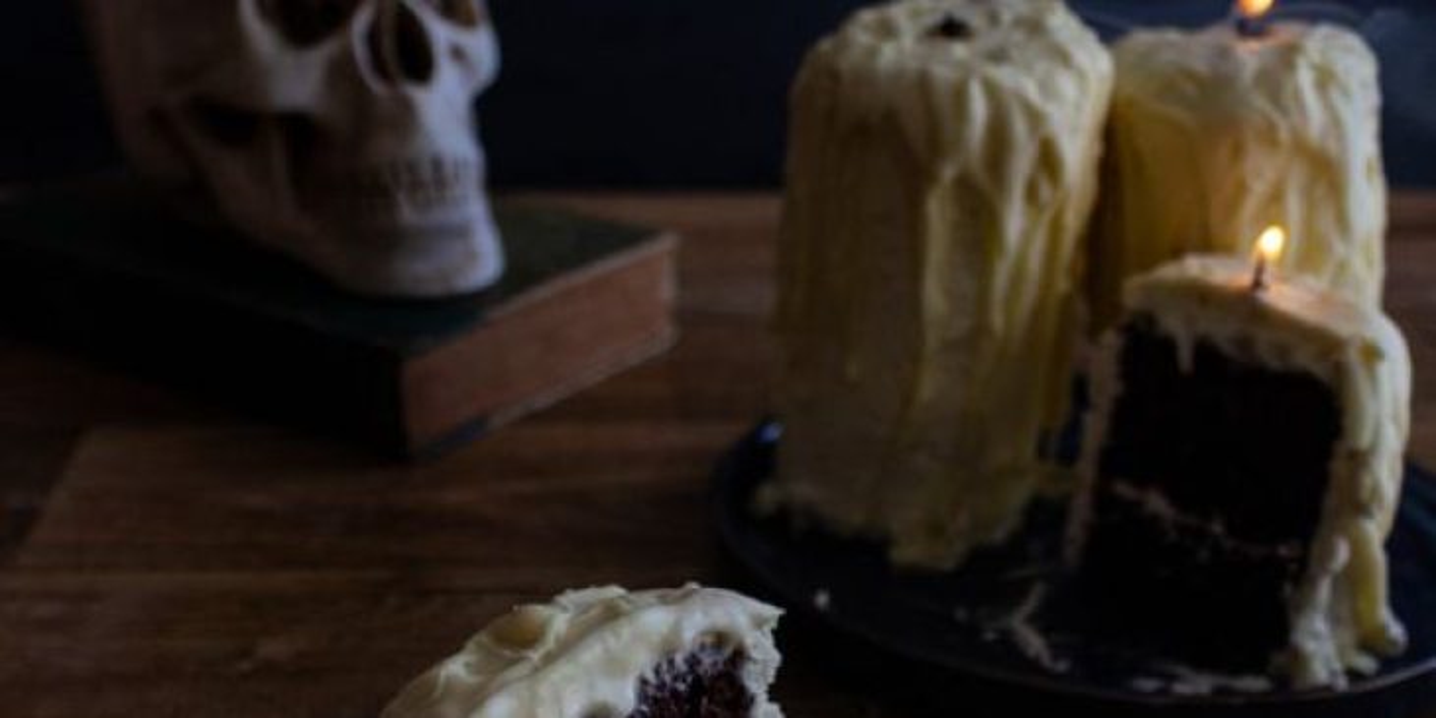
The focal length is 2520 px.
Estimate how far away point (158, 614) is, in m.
0.745
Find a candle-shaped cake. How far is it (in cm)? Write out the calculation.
Pixel: (1246, 475)
Edges: (1234, 258), (1254, 671)
Size in pixels = √((1254 - 1234)² + (671 - 258)²) = 413 px
Real size ≈ 11.5 cm
Depth = focal length · real size / size in pixels = 2520 · 11.5 / 413 = 70.2 cm
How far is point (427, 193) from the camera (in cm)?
85.6
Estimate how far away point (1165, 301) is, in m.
0.705
